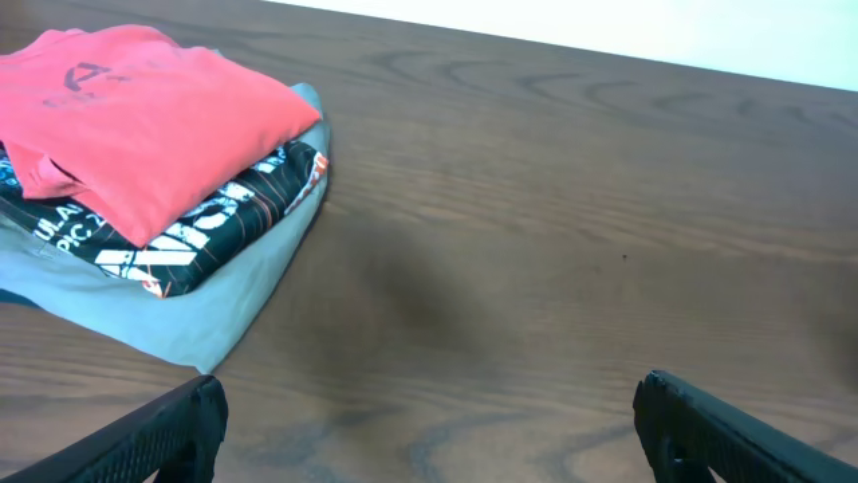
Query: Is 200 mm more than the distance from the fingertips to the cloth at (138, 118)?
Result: no
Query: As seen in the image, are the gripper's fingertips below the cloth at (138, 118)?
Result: yes
